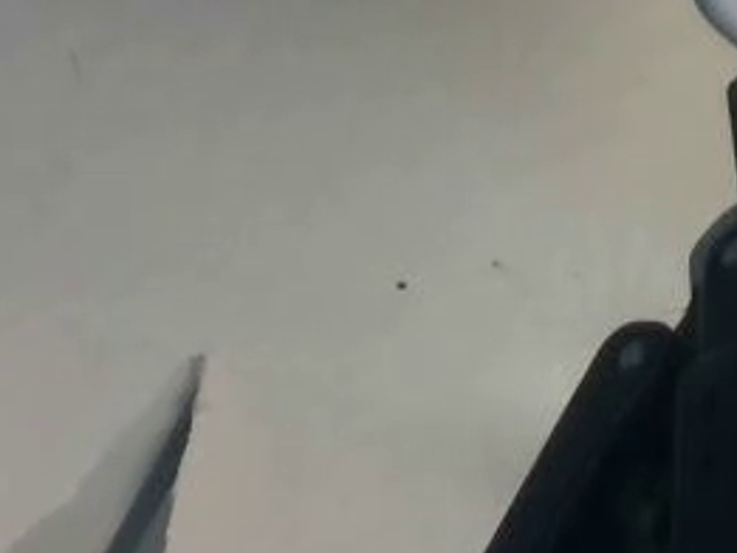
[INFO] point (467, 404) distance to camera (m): 0.597
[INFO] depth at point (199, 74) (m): 0.528
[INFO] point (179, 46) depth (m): 0.523
